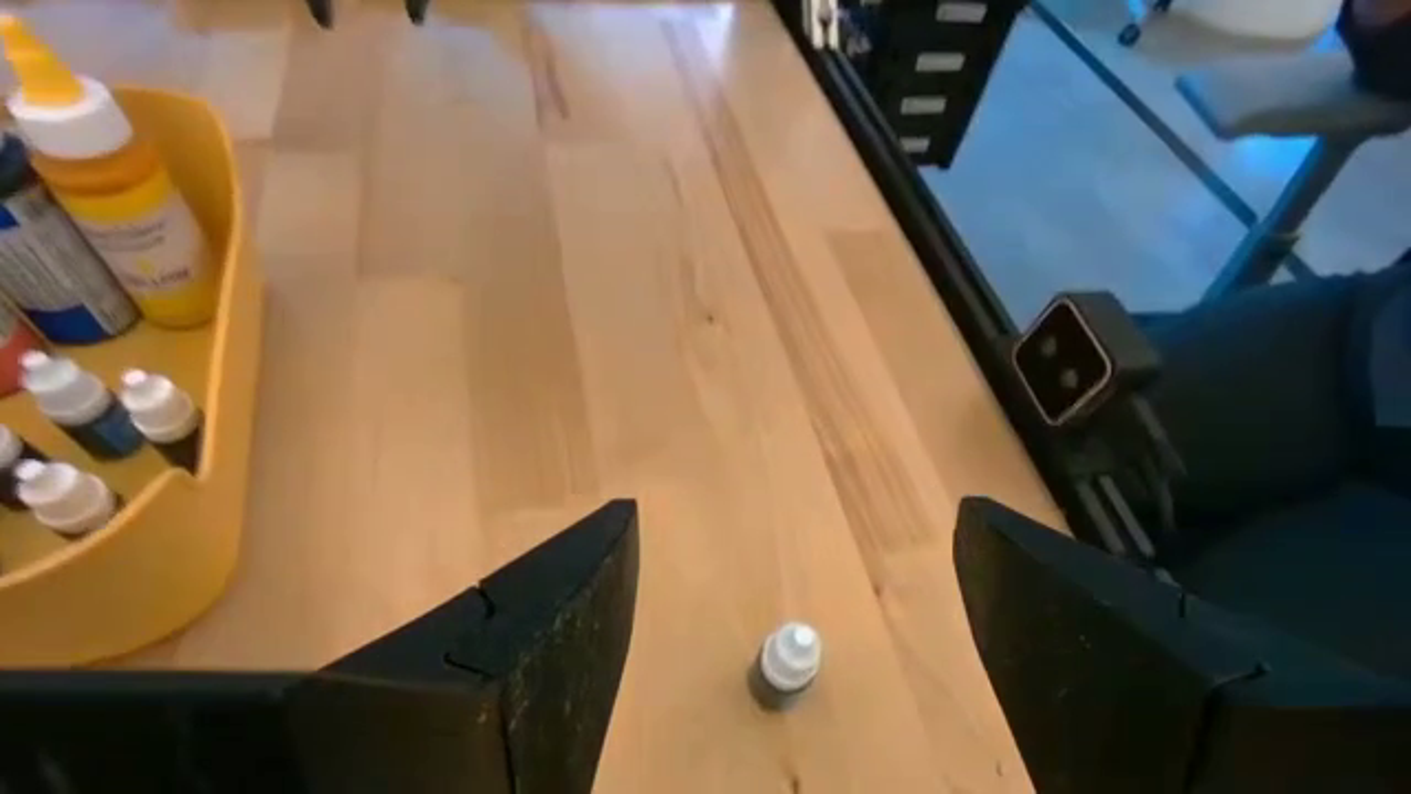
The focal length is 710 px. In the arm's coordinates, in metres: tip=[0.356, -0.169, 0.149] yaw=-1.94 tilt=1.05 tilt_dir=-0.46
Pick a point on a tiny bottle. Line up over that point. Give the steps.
Tiny bottle: pixel (785, 660)
Where the gripper would land: (669, 774)
Error right in the picture ≈ 0.034 m
Error up in the picture ≈ 0.026 m
Picture right, in the arm's axes = (cos(yaw), sin(yaw)) = (cos(-1.94), sin(-1.94)) = (-0.361, -0.933)
Picture up, in the arm's axes = (-sin(yaw), cos(yaw)) = (0.933, -0.361)
Move = error right × picture right + error up × picture up = 0.034 × (-0.361, -0.933) + 0.026 × (0.933, -0.361) = (0.012, -0.041) m
Goal = tip + move = (0.356, -0.169) + (0.012, -0.041) = (0.368, -0.210) m
Distance to move = √(0.012² + (-0.041)²) = 0.043 m
Lined up before the move (within 0.02 m)? 0.043 ≥ 0.02, so no
